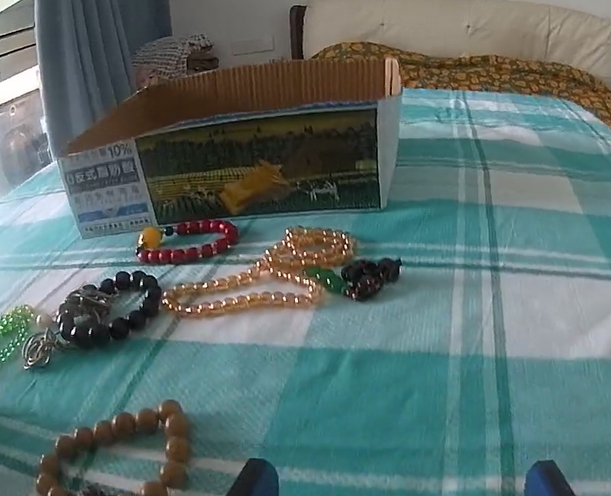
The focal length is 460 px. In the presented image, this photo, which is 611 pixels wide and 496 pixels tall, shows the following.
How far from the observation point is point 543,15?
1.982 m

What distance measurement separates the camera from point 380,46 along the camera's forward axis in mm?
2194

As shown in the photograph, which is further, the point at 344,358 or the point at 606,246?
the point at 606,246

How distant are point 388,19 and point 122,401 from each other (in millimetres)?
2411

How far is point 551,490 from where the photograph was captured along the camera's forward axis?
0.263 feet

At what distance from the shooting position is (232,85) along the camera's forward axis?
504mm

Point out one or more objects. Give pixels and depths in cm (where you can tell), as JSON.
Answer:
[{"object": "brown wooden bead bracelet", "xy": [118, 458]}, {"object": "black bead bracelet", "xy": [110, 311]}, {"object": "checked bedspread", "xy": [558, 348], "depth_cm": 19.8}, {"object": "red bead bracelet", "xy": [185, 240]}, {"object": "amber bead necklace", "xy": [265, 272]}, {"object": "open cardboard box", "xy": [257, 160], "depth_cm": 34.0}]

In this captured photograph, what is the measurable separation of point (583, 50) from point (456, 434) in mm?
2560

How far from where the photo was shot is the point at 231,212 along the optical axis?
36.6 cm

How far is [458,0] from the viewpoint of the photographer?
2087mm

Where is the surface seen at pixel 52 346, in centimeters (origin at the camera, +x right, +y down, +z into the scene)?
(-15.6, 5.0, 24.7)

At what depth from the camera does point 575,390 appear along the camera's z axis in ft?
0.567

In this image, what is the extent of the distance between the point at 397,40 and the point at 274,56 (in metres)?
0.751

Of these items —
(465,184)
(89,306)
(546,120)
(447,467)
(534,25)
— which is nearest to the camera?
(447,467)

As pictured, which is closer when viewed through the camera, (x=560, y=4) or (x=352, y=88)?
(x=352, y=88)

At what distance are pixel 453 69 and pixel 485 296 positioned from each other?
6.926 ft

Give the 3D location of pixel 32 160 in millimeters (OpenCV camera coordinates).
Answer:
(-1515, -550, 2203)

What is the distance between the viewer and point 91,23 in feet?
5.607
